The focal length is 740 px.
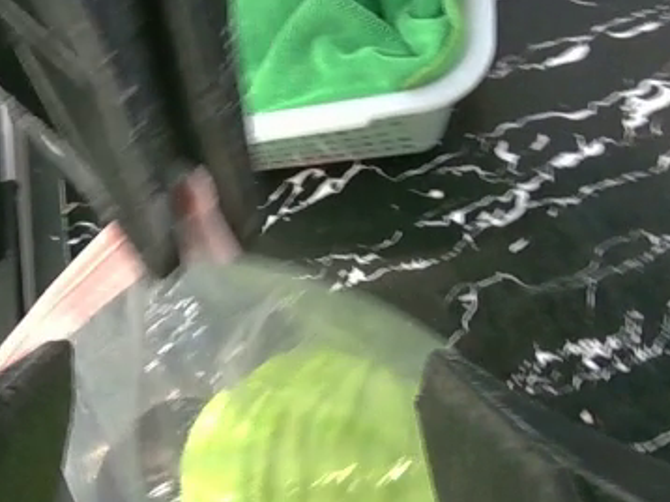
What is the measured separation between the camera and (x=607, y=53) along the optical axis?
1.555 ft

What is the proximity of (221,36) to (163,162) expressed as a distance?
2.3 cm

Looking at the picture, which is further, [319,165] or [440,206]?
[319,165]

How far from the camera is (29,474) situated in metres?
0.114

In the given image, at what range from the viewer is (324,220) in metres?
0.473

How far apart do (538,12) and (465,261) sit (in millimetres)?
182

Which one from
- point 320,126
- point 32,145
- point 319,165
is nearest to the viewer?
point 320,126

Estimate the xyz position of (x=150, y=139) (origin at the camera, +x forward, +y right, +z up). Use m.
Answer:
(0.117, -0.030, 0.018)

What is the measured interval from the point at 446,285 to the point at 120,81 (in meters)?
0.343

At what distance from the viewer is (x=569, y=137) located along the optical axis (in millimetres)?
456

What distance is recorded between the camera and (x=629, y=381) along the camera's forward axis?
39.1 centimetres

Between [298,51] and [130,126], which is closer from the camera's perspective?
[130,126]

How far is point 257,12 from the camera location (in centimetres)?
42.6

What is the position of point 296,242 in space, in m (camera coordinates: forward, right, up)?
(0.471, -0.025, 0.005)

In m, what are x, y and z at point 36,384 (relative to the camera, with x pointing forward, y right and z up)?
(0.118, -0.050, -0.023)

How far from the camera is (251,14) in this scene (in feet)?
1.401

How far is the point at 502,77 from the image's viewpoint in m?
0.484

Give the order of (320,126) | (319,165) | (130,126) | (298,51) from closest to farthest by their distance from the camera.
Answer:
(130,126) < (320,126) < (298,51) < (319,165)

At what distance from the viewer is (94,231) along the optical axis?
1.701ft

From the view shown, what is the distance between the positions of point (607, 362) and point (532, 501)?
327 mm

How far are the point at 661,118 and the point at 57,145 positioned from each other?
39.9cm

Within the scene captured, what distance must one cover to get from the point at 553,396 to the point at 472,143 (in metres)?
0.163
